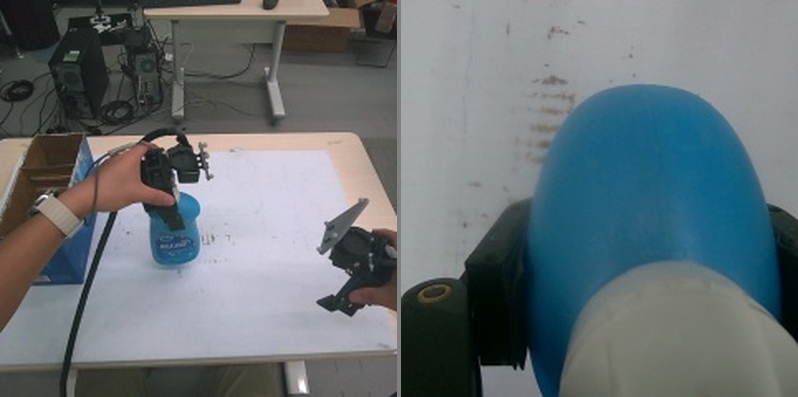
Operator: If I'm looking through this camera, how far away is the bottle at column 653, row 205? Tell me briefly.
Robot: Roughly 7.8 centimetres.
Operator: If I'm looking through this camera, how far away is the surface at column 635, row 144? Tell me briefly.
Robot: Roughly 8.6 centimetres.
Operator: If I'm looking through this camera, how far away is the surface at column 509, row 149? Tell me briefly.
Robot: Roughly 26.3 centimetres.
Operator: If I'm looking through this camera, how far away is the surface at column 436, row 35? Tell me briefly.
Robot: Roughly 25.5 centimetres.
Operator: If I'm looking through this camera, how far away is the surface at column 781, row 96? Tell me briefly.
Robot: Roughly 25.1 centimetres.
Operator: If I'm looking through this camera, how far away is the surface at column 554, row 82? Tell me briefly.
Robot: Roughly 25.6 centimetres.
Operator: Camera-to-surface at column 560, row 247 range? Tell me briefly.
Robot: Estimated at 8.0 centimetres.
Operator: Determine the distance from the surface at column 509, row 149 to the bottle at column 653, row 205. Tell me briefly.
Robot: roughly 20.4 centimetres
